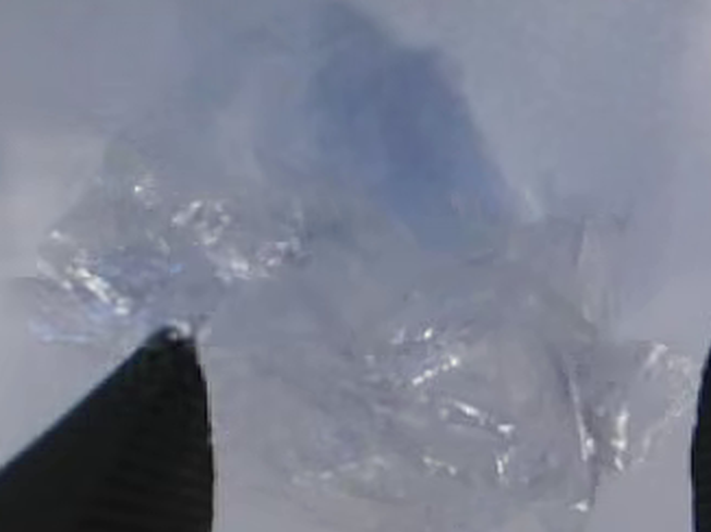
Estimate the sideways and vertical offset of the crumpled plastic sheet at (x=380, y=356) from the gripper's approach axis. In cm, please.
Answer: left: 1.0; down: 2.7
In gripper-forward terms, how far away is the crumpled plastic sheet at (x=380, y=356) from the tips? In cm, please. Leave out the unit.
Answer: 3.7
